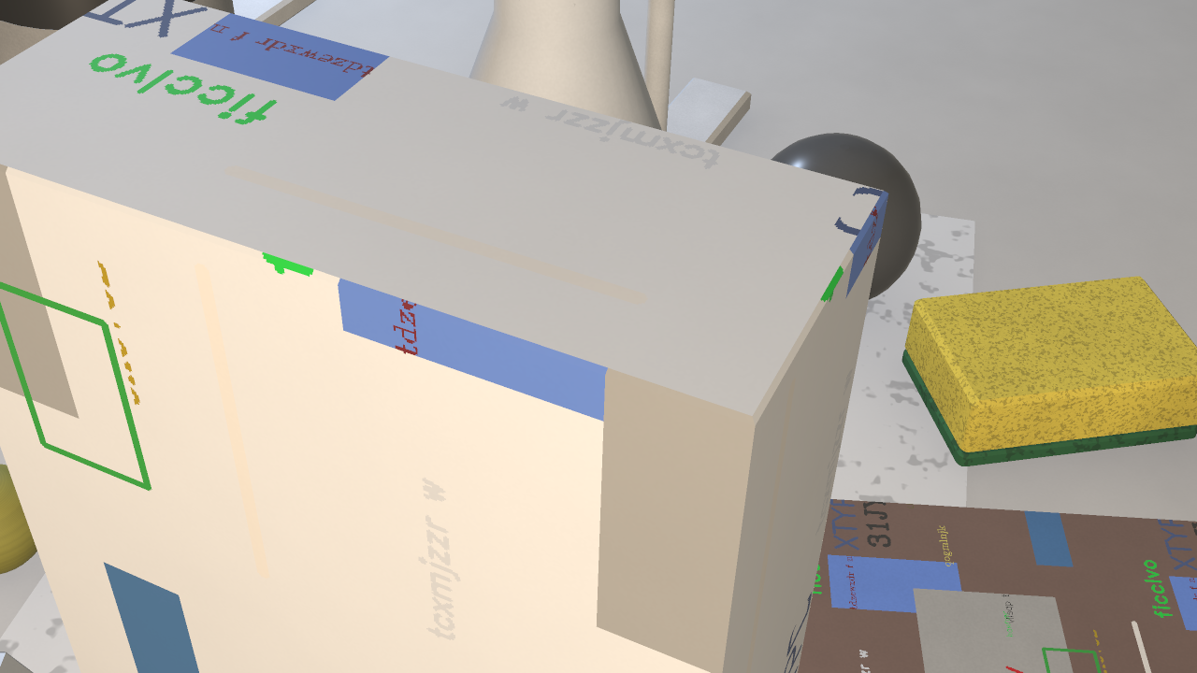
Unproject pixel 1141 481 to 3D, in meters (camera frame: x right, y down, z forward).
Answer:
(0.187, 0.050, 0.479)

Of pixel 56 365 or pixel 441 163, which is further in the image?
pixel 56 365

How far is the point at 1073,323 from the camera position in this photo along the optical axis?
1.621 feet

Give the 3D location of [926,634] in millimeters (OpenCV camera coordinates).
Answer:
(91, 83, 386)

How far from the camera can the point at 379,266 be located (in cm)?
21.2

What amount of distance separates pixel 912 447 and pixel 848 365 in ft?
0.825

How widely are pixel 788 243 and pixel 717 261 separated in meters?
0.013

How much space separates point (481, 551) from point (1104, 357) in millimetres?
316

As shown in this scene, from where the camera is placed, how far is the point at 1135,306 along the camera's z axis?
0.503m

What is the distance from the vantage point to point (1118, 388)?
470mm

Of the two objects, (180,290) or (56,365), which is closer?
(180,290)

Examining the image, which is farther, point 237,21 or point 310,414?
point 237,21

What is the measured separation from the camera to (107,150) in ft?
0.769

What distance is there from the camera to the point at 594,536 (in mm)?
218

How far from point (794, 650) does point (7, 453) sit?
6.68 inches

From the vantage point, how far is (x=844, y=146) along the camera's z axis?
1.681 ft

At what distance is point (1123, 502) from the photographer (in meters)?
0.472

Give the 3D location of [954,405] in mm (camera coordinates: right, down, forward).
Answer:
(122, 24, 478)

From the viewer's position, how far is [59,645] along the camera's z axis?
415 millimetres

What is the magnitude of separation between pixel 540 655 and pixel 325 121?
0.101 metres

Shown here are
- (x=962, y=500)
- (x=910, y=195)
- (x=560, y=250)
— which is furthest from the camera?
(x=910, y=195)

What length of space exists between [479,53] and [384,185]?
0.138 metres

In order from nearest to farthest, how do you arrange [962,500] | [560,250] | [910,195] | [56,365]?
[560,250] → [56,365] → [962,500] → [910,195]
